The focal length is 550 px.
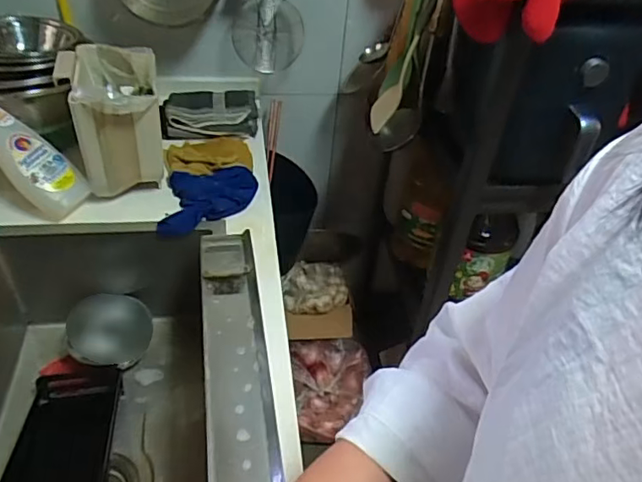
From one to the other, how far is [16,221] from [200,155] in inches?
13.27

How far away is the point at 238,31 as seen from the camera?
3.839 ft

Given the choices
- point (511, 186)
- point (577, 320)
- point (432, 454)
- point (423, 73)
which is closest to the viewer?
point (577, 320)

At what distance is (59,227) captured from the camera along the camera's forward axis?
34.68 inches

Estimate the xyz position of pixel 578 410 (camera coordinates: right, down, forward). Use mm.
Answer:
(105, 69, 230)

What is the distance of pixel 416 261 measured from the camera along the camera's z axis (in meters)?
1.416

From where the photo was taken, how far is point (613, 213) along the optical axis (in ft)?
0.840

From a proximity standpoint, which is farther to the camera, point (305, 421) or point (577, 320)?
point (305, 421)

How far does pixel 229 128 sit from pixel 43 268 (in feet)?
1.472

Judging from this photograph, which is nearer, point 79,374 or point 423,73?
point 79,374

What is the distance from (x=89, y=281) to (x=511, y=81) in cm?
79.0

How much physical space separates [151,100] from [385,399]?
608 mm

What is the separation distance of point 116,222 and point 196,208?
0.132m

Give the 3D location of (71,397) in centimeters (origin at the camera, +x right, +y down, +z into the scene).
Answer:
(-40.8, 25.5, 90.4)

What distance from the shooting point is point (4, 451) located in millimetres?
836

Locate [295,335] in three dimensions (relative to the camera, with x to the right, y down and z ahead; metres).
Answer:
(-0.075, 0.267, 1.583)

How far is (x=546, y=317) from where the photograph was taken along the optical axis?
281mm

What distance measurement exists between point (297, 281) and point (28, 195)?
0.868 m

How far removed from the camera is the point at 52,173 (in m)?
0.861

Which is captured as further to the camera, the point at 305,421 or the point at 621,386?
the point at 305,421

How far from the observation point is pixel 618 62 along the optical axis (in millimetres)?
882

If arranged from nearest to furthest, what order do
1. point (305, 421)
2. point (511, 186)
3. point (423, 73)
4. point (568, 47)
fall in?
point (568, 47) < point (511, 186) < point (423, 73) < point (305, 421)

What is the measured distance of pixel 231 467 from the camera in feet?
2.108
